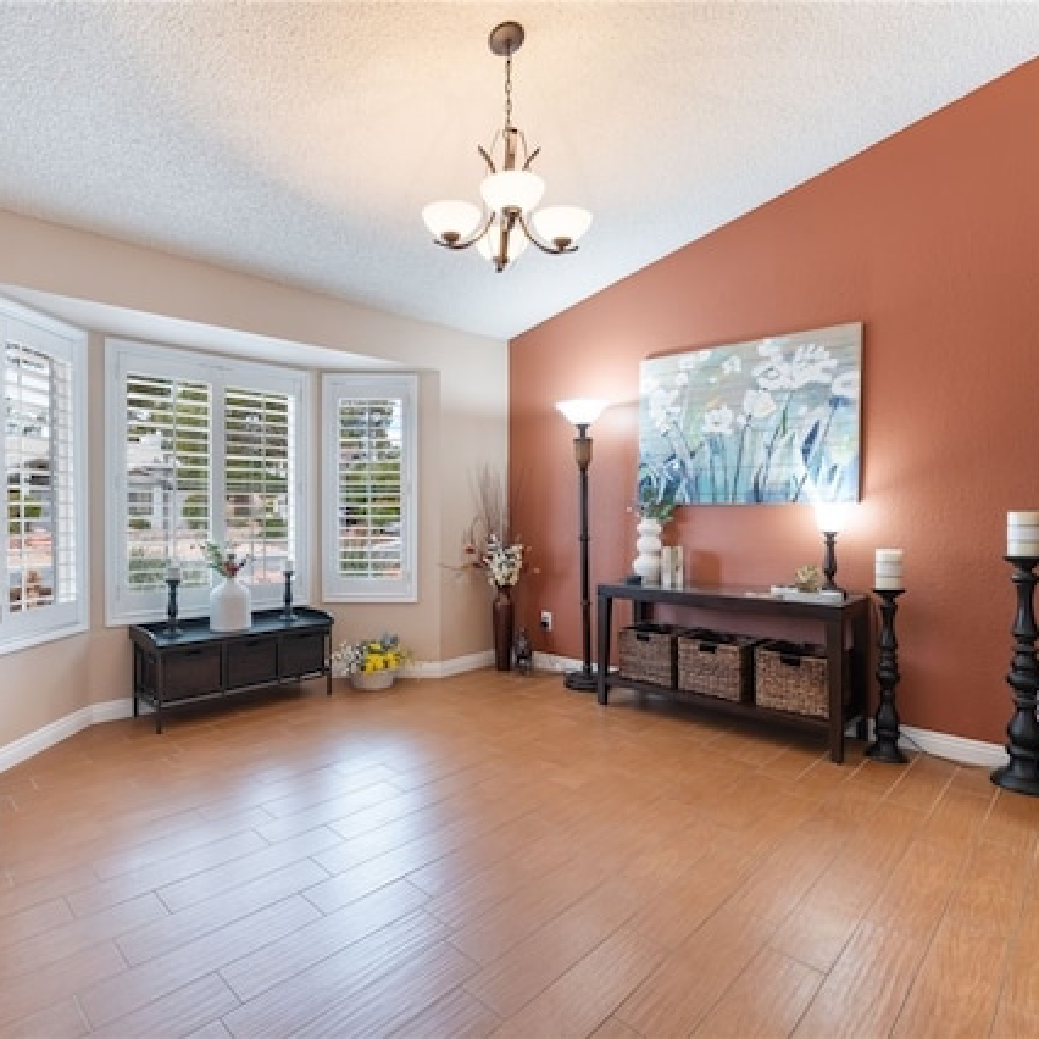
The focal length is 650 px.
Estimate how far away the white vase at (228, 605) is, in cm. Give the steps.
Edge pixels: (230, 577), (230, 632)
Real span: about 33.4 cm
Apparent span = 632 - 577 = 55 px
Depth = focal length * real span / apparent span = 650 * 33.4 / 55 = 394.7 cm
